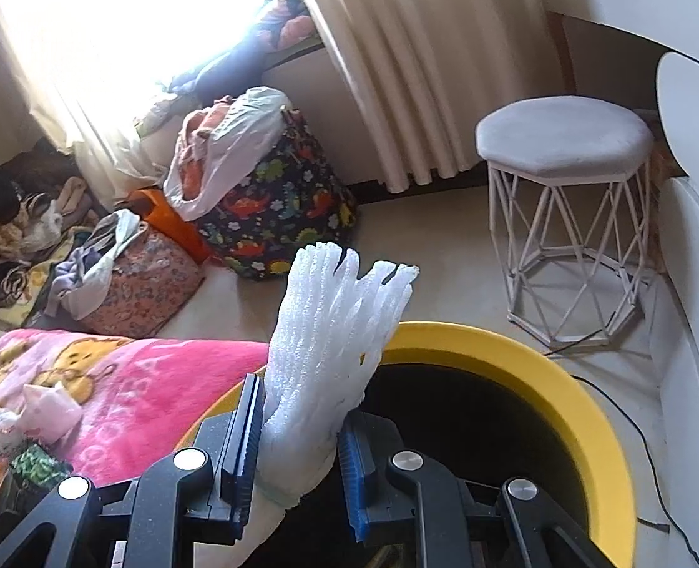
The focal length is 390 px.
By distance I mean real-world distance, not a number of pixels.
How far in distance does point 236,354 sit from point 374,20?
1025mm

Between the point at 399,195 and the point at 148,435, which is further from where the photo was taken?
the point at 399,195

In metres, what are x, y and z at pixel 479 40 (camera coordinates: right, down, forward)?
(0.402, -0.701, 0.906)

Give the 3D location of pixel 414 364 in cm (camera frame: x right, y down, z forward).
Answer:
(4.3, 5.2, 24.5)

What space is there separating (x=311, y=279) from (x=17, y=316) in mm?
1782

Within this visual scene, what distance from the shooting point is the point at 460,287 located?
1024 mm

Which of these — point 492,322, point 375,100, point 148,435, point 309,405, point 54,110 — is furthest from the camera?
point 54,110

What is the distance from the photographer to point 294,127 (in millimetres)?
1130

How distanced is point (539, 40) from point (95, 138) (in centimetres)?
179.8

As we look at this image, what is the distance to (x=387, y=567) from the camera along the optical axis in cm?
30.0

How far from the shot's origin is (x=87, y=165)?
1499mm

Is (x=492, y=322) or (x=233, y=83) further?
(x=233, y=83)

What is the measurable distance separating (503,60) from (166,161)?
1514 millimetres

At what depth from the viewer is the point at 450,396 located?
24.0cm

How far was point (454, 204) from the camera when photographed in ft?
4.291

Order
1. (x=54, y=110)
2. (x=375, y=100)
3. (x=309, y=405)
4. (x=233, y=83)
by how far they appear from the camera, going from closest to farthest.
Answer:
(x=309, y=405) < (x=375, y=100) < (x=233, y=83) < (x=54, y=110)

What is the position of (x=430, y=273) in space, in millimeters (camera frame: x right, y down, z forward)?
(239, -31, 1109)

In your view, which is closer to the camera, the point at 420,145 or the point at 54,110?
the point at 420,145

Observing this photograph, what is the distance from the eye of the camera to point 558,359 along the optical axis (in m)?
0.748

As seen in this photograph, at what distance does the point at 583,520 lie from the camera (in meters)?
0.135

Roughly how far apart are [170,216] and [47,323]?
75.6 centimetres

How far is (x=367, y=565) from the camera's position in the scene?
30.8 cm

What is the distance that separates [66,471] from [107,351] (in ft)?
0.607
